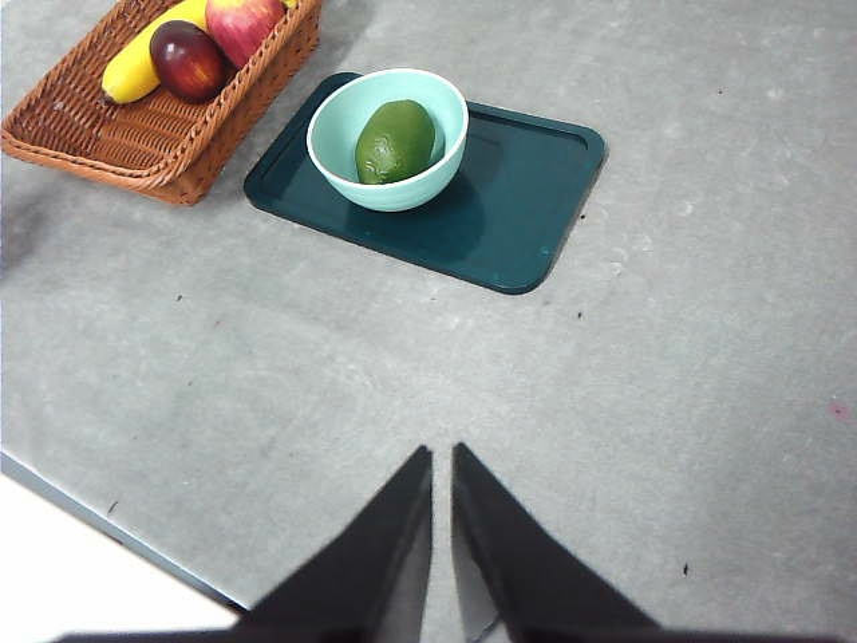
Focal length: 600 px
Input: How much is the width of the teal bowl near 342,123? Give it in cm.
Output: 11.6 centimeters
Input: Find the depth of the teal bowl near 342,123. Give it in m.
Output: 0.464 meters
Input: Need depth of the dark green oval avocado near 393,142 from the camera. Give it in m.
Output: 0.438 meters
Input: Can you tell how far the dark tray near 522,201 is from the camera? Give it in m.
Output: 0.459 meters
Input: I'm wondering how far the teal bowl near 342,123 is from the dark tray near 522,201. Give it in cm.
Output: 15.1 centimeters
